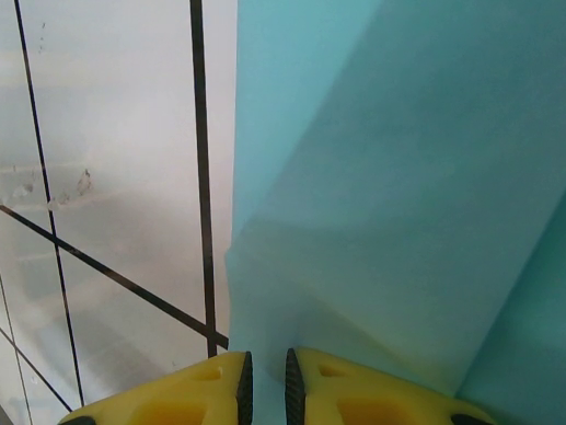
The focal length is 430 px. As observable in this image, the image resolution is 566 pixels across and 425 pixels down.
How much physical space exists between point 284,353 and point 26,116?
140 millimetres

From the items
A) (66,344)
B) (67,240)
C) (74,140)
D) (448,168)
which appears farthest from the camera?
(66,344)

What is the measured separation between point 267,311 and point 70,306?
0.124 meters

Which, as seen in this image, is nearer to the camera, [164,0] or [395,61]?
[395,61]

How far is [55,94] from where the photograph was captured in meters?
0.143

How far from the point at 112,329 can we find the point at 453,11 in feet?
0.489

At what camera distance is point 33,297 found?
0.708ft

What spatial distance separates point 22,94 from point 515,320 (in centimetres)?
17.9

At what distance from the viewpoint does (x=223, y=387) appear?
0.072 metres

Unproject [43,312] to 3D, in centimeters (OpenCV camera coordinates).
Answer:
(-12.0, 5.0, 21.0)

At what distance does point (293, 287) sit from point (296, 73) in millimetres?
42

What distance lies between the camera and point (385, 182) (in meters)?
0.071

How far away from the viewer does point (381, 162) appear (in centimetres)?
7.0

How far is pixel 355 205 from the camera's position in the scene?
7.5 cm

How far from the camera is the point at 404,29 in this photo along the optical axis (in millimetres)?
63

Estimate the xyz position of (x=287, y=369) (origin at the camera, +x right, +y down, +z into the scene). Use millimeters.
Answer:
(1, 33, 90)

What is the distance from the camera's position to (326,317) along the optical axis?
0.281 ft

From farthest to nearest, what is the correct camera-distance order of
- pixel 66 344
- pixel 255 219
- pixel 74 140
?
pixel 66 344
pixel 74 140
pixel 255 219

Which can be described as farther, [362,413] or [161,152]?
[161,152]

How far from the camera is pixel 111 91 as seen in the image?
0.391ft

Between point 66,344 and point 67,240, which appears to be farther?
point 66,344

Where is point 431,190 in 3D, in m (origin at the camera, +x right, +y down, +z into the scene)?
(0.022, -0.003, 0.066)

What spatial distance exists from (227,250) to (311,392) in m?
0.041
